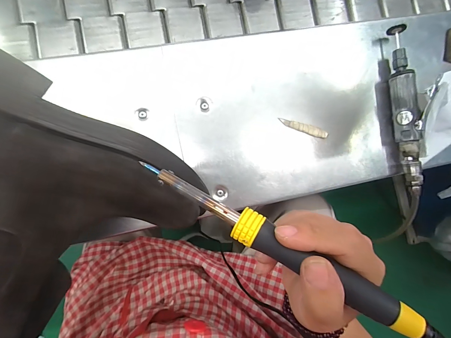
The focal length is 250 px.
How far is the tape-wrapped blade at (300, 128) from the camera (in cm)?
36.6
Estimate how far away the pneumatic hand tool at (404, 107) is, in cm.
37.5
